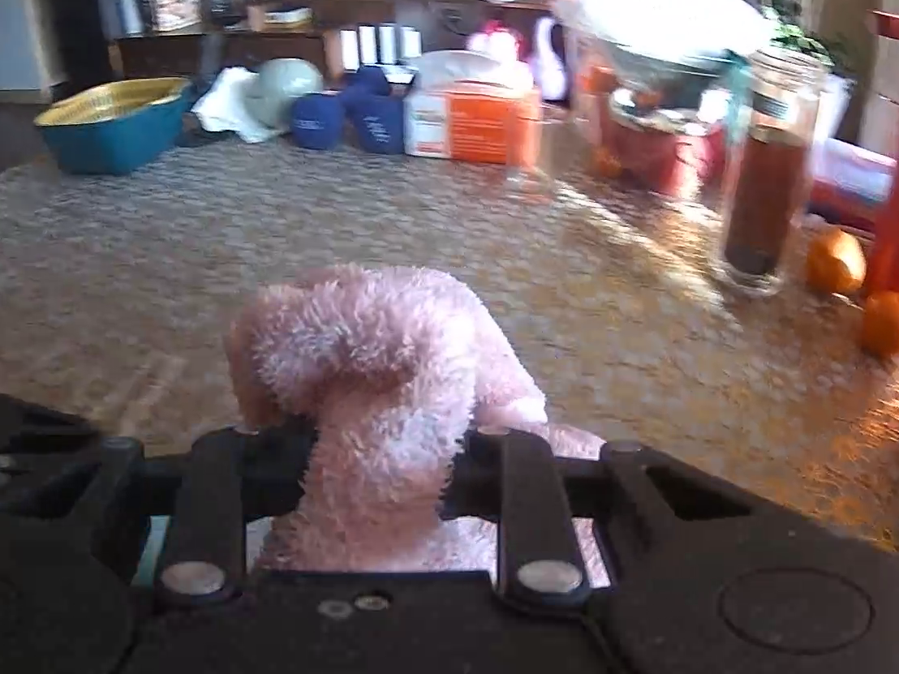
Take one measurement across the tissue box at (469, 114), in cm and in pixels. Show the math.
Actual span: about 7.9 cm
Edges: (465, 160), (473, 82)
Span in pixels = sqrt((473 - 465)^2 + (160 - 82)^2) = 78 px
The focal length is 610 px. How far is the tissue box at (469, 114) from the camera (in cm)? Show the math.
Distance = focal length * actual span / span in pixels = 610 * 7.9 / 78 = 61.8 cm
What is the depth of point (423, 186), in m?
0.566
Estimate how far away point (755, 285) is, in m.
0.383
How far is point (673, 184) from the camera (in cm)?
51.1
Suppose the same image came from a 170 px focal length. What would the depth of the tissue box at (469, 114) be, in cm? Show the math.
Distance = focal length * actual span / span in pixels = 170 * 7.9 / 78 = 17.2 cm
